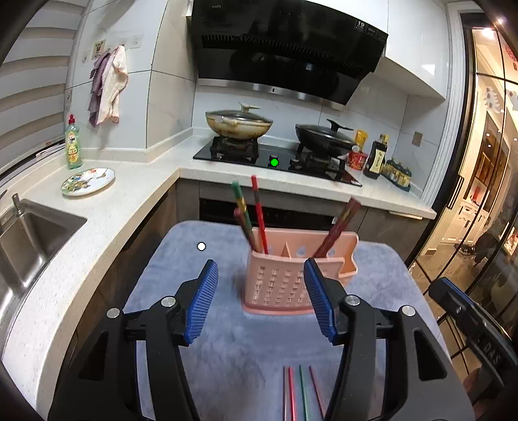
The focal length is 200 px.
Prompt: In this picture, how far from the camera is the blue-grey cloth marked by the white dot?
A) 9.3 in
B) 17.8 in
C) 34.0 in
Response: B)

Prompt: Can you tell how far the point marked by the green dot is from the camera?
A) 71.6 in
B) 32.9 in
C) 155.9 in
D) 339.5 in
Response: B)

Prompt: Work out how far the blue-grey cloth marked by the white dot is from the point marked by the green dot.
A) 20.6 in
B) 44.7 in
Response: A)

